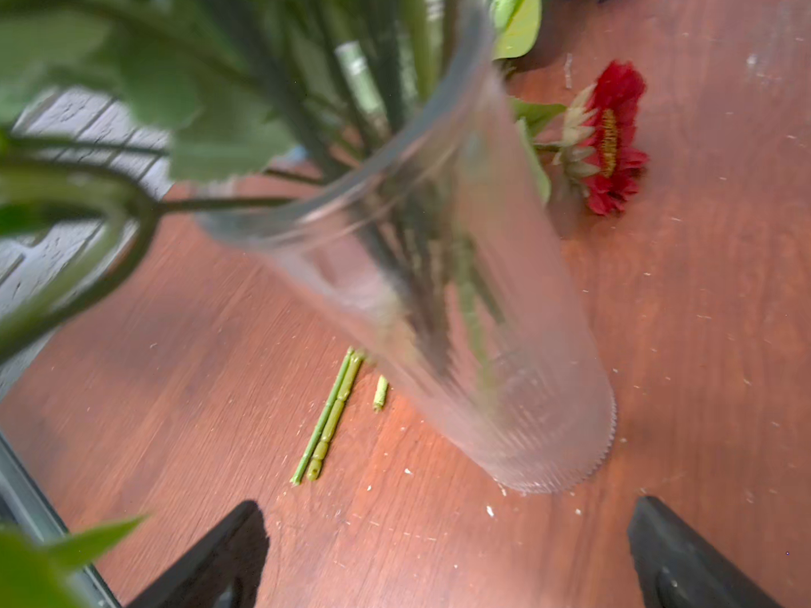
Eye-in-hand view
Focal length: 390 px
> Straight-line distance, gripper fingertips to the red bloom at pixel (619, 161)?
248 millimetres
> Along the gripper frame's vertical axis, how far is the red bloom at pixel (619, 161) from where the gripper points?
51 millimetres up
